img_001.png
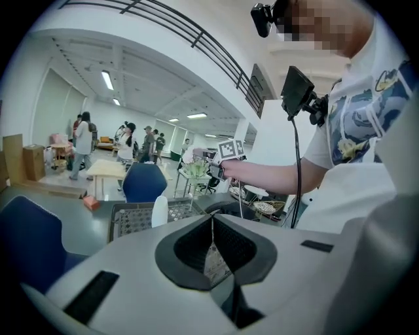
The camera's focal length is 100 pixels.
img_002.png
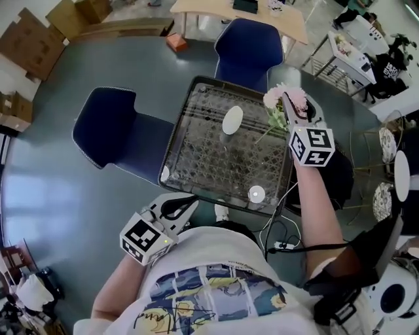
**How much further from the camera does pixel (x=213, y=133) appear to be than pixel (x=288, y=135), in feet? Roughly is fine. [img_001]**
8 feet.

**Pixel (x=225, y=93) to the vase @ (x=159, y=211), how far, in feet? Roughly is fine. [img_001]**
8 feet.

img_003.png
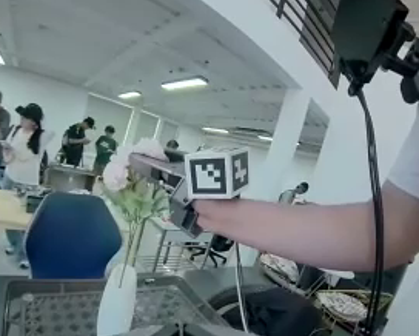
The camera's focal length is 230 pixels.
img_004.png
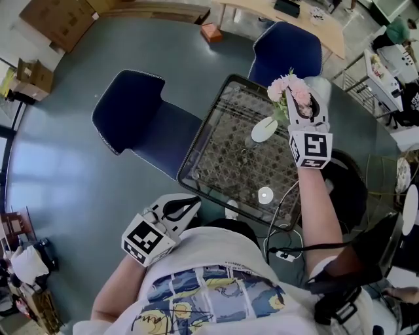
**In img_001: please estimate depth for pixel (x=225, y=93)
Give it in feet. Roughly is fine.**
6 feet.

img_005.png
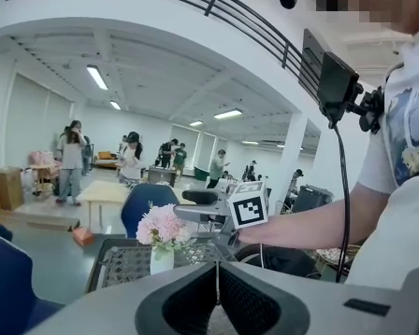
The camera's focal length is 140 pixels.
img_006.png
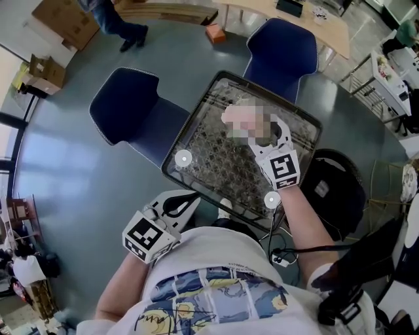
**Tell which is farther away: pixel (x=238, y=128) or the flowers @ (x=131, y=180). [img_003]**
Pixel (x=238, y=128).

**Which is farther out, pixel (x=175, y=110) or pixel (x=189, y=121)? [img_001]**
Pixel (x=189, y=121).

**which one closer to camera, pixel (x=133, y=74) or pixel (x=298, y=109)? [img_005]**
Pixel (x=298, y=109).

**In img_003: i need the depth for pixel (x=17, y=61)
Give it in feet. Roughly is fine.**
14 feet.

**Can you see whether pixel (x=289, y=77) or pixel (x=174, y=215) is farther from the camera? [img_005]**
Pixel (x=289, y=77).

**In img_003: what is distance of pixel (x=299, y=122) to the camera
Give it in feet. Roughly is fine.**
10 feet.

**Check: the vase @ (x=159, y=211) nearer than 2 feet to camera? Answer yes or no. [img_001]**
Yes.

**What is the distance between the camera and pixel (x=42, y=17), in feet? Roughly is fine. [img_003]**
9 feet.

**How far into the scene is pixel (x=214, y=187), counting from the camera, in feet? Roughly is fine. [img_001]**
12 feet.

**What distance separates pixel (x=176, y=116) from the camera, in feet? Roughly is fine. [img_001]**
15 feet.

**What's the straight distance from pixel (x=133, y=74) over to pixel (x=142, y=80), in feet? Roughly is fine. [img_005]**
1 foot.

